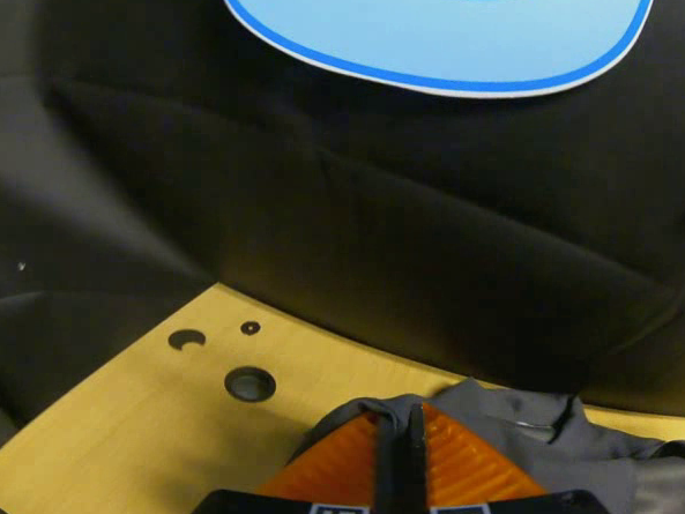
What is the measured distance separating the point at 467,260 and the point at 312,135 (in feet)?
0.521

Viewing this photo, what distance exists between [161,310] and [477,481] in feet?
1.699

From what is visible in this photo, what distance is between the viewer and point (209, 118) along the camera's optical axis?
278 mm

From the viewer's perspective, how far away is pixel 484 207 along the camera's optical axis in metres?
0.236

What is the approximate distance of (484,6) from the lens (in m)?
0.150

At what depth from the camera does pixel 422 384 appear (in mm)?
416

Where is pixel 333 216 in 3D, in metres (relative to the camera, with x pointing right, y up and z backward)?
(-0.008, 0.037, -0.299)

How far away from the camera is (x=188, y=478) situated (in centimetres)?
24.8

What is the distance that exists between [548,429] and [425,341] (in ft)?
0.649

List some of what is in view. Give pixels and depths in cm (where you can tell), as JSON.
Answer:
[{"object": "dark grey garment", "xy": [589, 461]}, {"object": "light wooden table", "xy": [127, 442], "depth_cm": 26.0}]

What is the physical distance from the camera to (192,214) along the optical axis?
0.376 metres

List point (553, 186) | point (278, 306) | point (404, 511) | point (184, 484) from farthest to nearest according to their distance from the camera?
point (278, 306) → point (184, 484) → point (553, 186) → point (404, 511)

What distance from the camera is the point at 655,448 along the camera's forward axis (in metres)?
0.280

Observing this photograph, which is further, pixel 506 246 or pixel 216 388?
pixel 216 388

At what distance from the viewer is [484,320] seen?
31.9 centimetres

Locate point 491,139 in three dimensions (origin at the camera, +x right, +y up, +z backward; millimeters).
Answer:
(89, 82, -202)

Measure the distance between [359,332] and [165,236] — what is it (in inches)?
10.96

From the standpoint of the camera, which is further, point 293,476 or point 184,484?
point 184,484
